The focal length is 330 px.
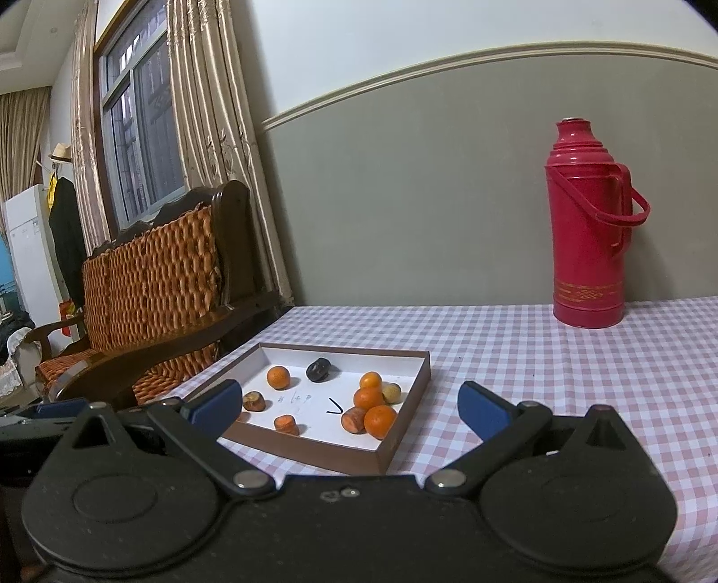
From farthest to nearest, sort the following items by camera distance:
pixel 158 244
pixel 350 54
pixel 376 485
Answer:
1. pixel 158 244
2. pixel 350 54
3. pixel 376 485

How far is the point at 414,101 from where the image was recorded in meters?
0.64

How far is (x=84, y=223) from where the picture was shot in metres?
1.60

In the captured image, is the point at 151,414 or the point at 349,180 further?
the point at 349,180

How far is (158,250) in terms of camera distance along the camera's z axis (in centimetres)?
100.4

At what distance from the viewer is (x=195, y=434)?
70mm

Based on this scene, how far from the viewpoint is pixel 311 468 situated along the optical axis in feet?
1.13

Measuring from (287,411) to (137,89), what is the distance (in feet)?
6.08

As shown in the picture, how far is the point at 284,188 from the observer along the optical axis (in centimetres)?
88.9

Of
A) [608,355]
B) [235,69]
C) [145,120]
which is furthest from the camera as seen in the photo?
[145,120]

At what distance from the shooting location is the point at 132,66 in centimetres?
118.4

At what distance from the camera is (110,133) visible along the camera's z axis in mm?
1535

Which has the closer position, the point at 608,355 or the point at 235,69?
the point at 608,355

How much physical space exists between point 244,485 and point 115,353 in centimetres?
64.0

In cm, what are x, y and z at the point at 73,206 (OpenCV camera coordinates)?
(-184.6, -64.7, 157.9)

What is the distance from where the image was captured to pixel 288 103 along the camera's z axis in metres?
0.81

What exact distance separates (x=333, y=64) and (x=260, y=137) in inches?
12.01

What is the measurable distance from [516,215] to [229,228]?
70.7cm

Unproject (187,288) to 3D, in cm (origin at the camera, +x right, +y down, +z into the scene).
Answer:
(-47.9, -4.3, 90.2)

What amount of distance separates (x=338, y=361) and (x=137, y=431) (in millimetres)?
470

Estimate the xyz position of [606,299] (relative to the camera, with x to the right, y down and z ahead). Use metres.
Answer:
(0.441, -0.006, 0.454)

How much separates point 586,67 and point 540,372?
616mm

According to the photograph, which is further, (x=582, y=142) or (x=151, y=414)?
(x=582, y=142)
